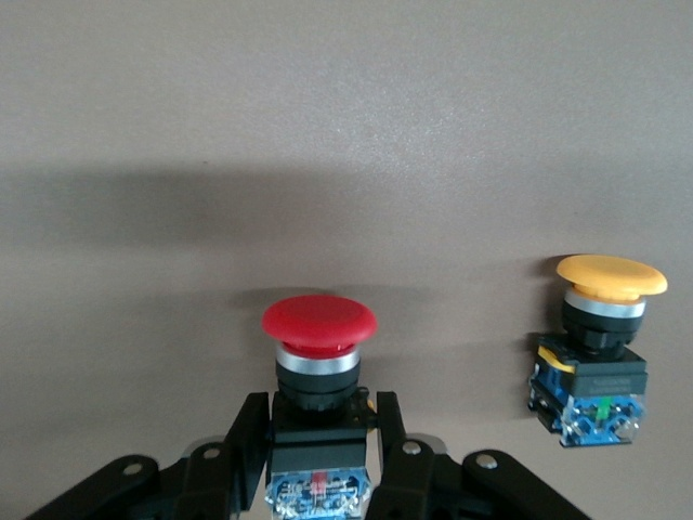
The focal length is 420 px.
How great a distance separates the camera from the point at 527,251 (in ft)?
0.585

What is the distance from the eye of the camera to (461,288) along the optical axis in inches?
7.03

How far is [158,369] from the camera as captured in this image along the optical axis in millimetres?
170

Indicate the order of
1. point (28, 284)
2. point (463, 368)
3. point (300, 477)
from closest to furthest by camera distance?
1. point (300, 477)
2. point (28, 284)
3. point (463, 368)

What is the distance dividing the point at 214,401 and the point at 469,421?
0.377 ft

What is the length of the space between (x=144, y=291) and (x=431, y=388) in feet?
0.418

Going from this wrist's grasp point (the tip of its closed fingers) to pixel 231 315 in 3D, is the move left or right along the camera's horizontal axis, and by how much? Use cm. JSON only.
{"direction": "left", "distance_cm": 3.7}

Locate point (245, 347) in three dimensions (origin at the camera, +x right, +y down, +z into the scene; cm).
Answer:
(-4.3, 3.5, 17.3)

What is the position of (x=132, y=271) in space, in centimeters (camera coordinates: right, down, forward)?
(-8.3, 0.4, 16.0)

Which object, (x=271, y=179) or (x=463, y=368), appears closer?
(x=271, y=179)

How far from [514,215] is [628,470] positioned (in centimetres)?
15.1

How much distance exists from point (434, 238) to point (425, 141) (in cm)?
3.9

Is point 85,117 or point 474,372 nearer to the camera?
point 85,117

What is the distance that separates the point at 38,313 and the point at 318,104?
134 millimetres

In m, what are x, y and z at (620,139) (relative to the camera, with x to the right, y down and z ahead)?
(0.113, -0.051, 0.172)

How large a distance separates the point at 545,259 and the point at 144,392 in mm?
178

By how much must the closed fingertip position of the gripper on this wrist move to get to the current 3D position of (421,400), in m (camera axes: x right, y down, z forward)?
(0.044, 0.003, 0.025)

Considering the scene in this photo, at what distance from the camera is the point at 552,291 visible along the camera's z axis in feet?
0.604

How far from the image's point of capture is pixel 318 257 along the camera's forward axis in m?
0.168

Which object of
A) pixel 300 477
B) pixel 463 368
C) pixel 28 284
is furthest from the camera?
pixel 463 368

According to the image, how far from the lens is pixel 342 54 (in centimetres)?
15.2

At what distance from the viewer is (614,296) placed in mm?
159

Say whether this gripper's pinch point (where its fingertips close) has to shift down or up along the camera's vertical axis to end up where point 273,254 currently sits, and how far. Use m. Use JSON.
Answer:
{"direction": "up", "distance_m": 0.063}

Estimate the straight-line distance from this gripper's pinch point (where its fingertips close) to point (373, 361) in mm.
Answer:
32

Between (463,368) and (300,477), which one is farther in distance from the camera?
(463,368)

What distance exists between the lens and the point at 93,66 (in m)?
0.143

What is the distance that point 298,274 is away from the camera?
16.9 centimetres
